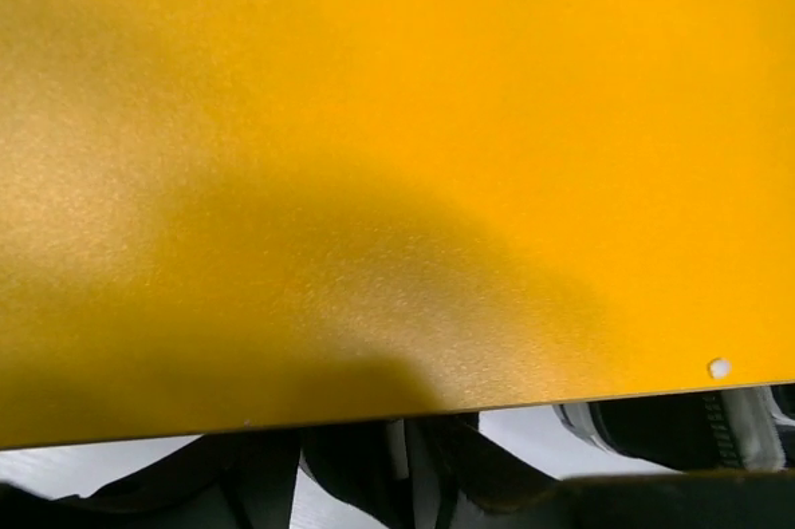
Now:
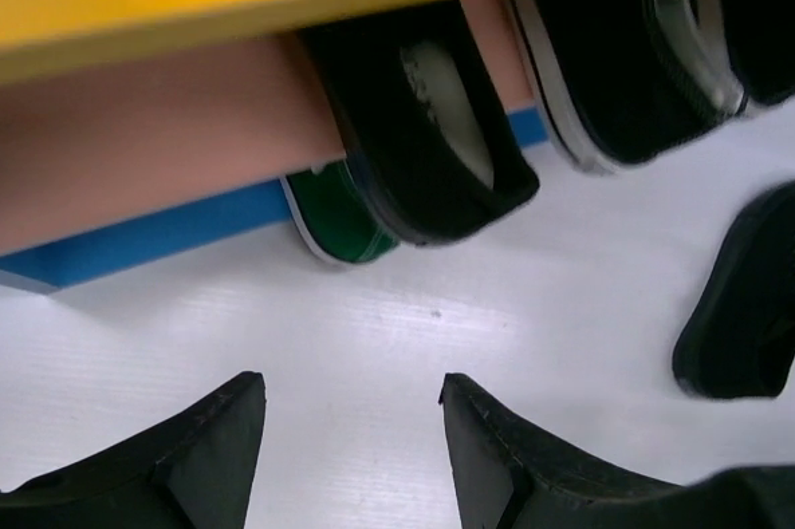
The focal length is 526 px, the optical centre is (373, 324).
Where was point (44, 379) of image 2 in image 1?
out of view
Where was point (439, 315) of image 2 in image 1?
hidden
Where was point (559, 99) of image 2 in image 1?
hidden
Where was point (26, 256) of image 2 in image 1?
out of view
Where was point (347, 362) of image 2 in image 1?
hidden
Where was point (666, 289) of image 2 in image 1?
hidden
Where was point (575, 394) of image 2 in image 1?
out of view
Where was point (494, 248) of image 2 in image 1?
hidden
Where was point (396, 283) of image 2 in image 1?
hidden
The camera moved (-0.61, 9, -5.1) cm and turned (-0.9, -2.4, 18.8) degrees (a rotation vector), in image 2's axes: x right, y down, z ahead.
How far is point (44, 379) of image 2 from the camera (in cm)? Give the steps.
Same point in image 1: out of view, so can't triangulate
Depth by eye ≈ 33.6 cm
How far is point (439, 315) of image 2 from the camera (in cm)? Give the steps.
Same point in image 1: hidden, so can't triangulate
Depth by eye ≈ 41.3 cm
